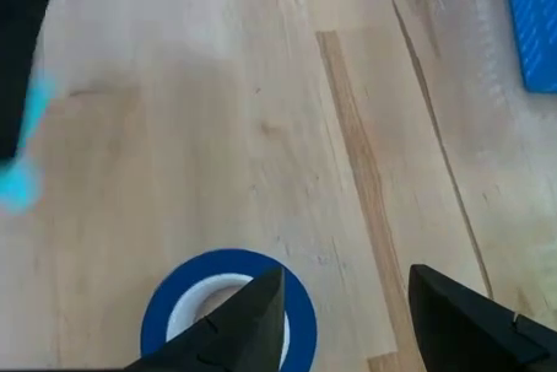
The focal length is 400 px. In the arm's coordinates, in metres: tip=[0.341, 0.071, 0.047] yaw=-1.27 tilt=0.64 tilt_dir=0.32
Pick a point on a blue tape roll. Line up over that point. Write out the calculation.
Blue tape roll: pixel (301, 324)
Going straight down, the gripper lands at: (345, 304)
Error right in the picture ≈ -0.016 m
Error up in the picture ≈ -0.009 m
Picture right, in the arm's axes = (cos(yaw), sin(yaw)) = (cos(-1.27), sin(-1.27)) = (0.296, -0.955)
Picture up, in the arm's axes = (-sin(yaw), cos(yaw)) = (0.955, 0.296)
Move = error right × picture right + error up × picture up = -0.016 × (0.296, -0.955) + (-0.009) × (0.955, 0.296) = (-0.013, 0.013) m
New position = tip + move = (0.341, 0.071) + (-0.013, 0.013) = (0.328, 0.084) m
Distance to move = √((-0.013)² + 0.013²) = 0.018 m
Lined up before moving (within 0.02 m)? 0.018 < 0.02, so yes
